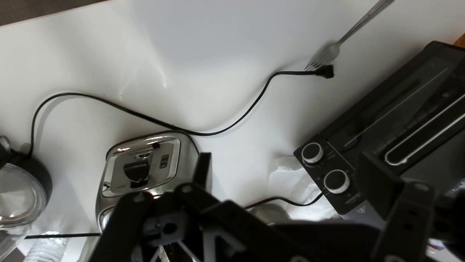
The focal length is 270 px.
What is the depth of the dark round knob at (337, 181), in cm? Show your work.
Actual size: about 4.6 cm
Edge pixels: (328, 172), (345, 190)
Size in the image = sqrt((345 - 328)^2 + (190 - 172)^2) = 25 px
Depth = focal length * actual size / size in the image = 270 * 4.6 / 25 = 49.7 cm
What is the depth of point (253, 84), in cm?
53.0
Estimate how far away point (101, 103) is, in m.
0.492
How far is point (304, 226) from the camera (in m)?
0.094
